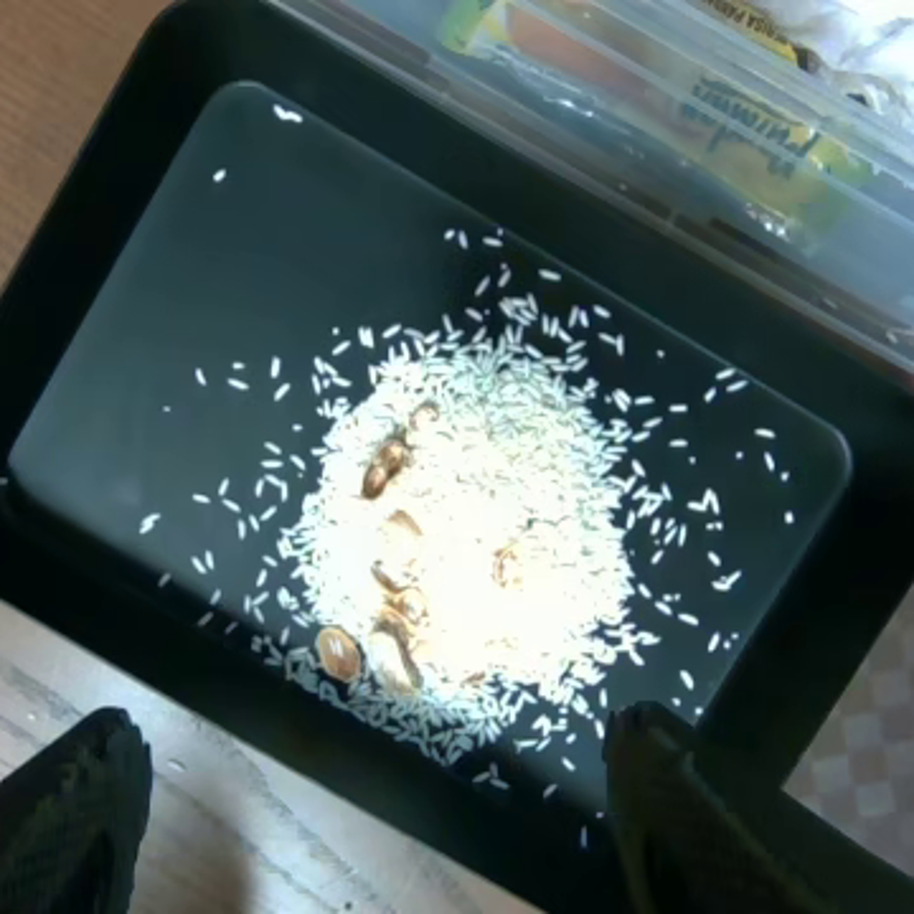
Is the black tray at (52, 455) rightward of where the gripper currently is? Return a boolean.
false
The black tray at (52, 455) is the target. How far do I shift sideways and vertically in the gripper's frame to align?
left 4.1 in; down 1.9 in
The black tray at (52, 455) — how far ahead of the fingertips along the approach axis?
approx. 7.0 in
